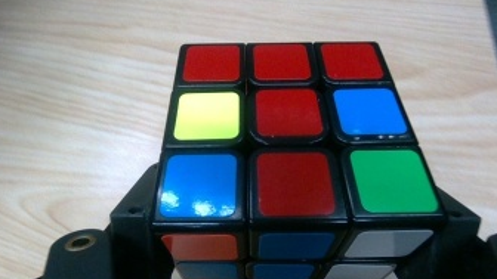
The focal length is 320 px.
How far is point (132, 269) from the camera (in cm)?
7.0
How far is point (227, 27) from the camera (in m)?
0.208
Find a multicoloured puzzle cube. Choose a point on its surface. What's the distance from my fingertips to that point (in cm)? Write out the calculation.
Where the fingertips would meet: pixel (270, 191), depth ≈ 11.2 cm
Multicoloured puzzle cube: pixel (299, 204), depth ≈ 5.9 cm
Ahead = object depth − fingertip depth = 5.9 − 11.2 = -5.3 cm
Right of the fingertips ≈ 0.1 cm
Down from the fingertips ≈ -0.1 cm
Total distance = √(ahead² + right² + down²) = √((-5.3)² + 0.1² + (-0.1)²) = 5.3 cm
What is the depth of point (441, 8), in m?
0.208
